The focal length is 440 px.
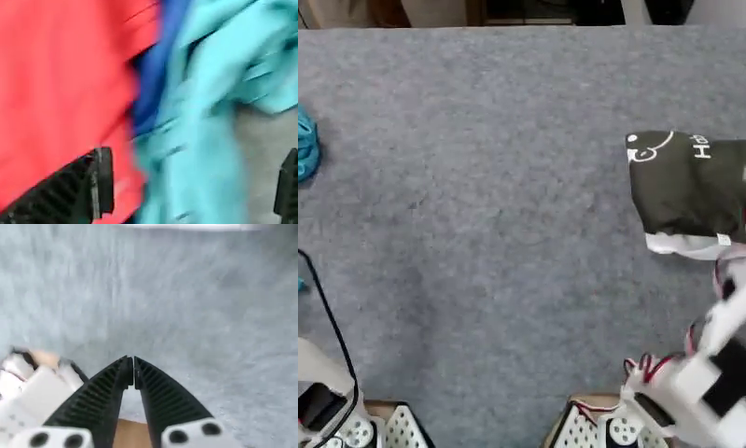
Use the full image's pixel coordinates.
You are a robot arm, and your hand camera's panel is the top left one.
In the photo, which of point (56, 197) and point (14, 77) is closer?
point (56, 197)

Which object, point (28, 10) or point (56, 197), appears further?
point (28, 10)

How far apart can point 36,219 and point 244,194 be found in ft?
0.595

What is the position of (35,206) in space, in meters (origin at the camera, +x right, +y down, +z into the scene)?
(-0.026, 0.022, 0.102)

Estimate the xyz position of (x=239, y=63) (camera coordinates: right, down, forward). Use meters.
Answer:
(0.045, -0.024, 0.226)

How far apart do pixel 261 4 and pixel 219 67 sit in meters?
0.041

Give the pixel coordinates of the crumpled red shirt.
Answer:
[43,25]

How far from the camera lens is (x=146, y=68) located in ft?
0.783

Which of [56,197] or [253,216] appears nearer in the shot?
[56,197]

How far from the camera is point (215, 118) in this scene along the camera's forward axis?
22.8 cm

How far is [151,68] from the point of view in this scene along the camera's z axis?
23.8cm

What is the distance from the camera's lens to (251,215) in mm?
261

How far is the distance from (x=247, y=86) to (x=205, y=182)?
6.0 centimetres

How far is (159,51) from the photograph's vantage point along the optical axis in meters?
0.237

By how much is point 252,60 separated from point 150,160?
75mm

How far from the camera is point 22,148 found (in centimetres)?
23.8

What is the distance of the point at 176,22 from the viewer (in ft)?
0.780

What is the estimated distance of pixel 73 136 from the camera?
0.755ft
